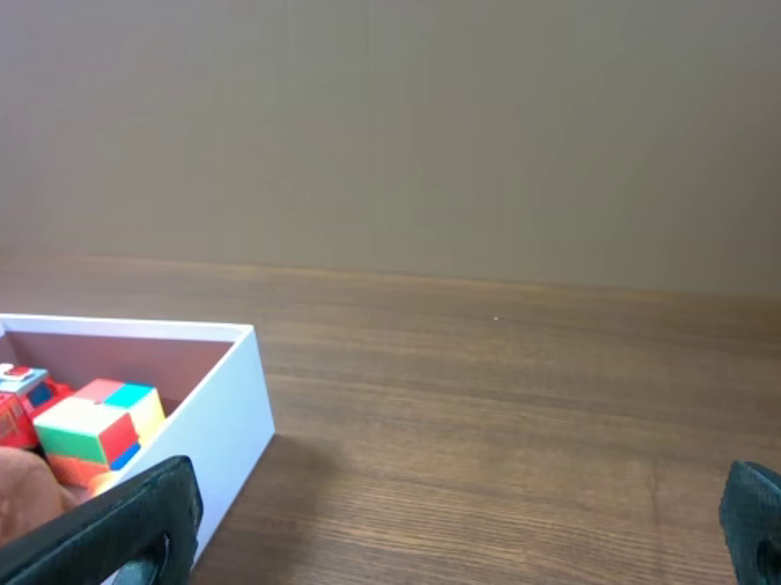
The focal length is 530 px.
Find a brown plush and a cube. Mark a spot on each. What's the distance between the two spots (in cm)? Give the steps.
Brown plush: at (8, 496), depth: about 24.8 cm
Cube: at (85, 429), depth: about 31.6 cm
Gap in the image plane: about 1.9 cm
Depth gap = 31.6 - 24.8 = 6.8 cm
Total distance = sqrt(gap in the image plane^2 + depth gap^2) = sqrt(1.9^2 + 6.8^2) = 7.1 cm
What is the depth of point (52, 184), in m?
0.698
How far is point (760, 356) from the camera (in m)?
0.485
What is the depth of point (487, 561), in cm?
29.1
